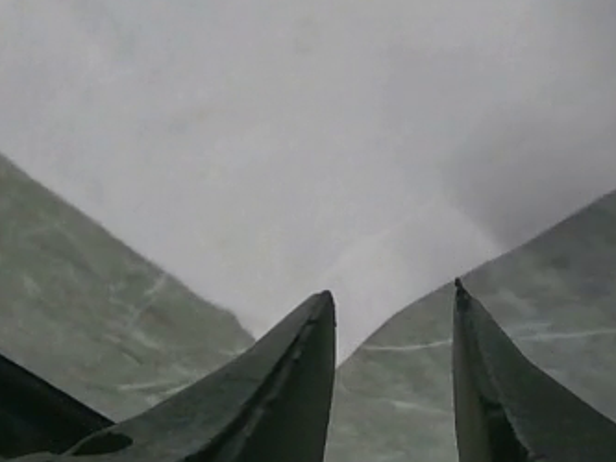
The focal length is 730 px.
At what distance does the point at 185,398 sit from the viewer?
0.315 feet

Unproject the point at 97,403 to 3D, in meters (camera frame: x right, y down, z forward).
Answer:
(-0.082, 0.068, 0.301)

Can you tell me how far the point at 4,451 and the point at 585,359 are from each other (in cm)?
24.5

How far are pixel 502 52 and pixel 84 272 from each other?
0.155 meters

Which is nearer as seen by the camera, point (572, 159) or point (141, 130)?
point (572, 159)

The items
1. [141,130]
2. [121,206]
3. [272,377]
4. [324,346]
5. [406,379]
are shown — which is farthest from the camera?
[406,379]

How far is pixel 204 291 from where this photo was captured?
0.239 m

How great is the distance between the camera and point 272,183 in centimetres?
20.1

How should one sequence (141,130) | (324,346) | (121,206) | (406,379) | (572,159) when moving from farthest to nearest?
(406,379) > (121,206) > (141,130) > (572,159) > (324,346)

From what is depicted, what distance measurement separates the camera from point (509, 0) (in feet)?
0.491

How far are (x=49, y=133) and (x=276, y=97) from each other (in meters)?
0.069

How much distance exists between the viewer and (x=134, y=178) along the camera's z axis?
21.3 cm

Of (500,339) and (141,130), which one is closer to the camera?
(500,339)

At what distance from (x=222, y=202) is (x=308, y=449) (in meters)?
0.102

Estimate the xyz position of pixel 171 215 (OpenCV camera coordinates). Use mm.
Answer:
(-39, -5, 219)

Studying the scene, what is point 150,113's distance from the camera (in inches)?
7.73

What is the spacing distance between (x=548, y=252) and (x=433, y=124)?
50 millimetres

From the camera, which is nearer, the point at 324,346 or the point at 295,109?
the point at 324,346

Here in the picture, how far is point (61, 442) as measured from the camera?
1.036 feet

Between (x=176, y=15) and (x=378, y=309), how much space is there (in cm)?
10.3

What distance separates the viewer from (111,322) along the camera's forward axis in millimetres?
262

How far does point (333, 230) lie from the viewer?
0.207 metres

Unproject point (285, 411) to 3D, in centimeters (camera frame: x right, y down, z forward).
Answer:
(-0.3, 2.5, 10.2)
